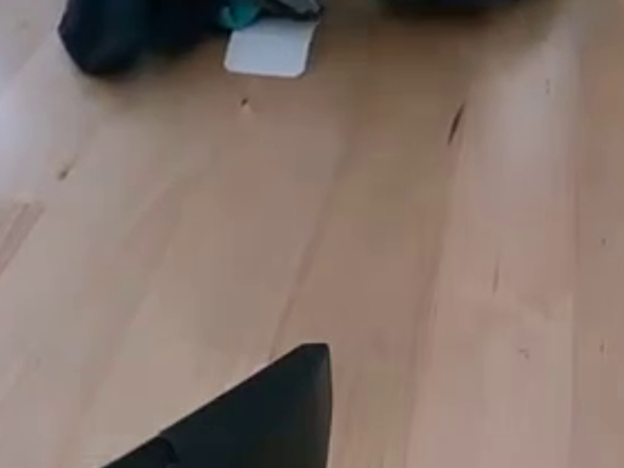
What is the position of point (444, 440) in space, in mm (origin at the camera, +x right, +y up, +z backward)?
(39, -61, -208)

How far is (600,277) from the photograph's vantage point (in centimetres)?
24.6

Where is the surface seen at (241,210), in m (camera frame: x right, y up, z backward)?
(-0.025, 0.008, -0.277)

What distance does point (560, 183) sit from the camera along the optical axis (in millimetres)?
278

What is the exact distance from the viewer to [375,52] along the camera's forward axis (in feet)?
1.127

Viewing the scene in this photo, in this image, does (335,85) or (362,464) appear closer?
(362,464)

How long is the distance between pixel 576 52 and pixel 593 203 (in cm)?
10.5

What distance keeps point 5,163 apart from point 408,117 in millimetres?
159

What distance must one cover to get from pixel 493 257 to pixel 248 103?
0.423 feet

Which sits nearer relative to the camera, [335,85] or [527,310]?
[527,310]

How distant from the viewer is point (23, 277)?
261mm

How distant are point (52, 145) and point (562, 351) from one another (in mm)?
211

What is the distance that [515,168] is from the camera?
0.286 metres

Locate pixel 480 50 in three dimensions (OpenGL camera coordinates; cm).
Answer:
(8.1, 8.8, -34.3)

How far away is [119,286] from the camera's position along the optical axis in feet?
0.839

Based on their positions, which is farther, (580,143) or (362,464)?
(580,143)

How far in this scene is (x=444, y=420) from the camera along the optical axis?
0.212 meters

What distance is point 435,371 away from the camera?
22.4 cm

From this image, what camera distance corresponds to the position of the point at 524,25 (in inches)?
13.99

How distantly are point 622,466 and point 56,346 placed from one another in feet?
0.582

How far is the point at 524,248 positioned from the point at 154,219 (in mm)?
135
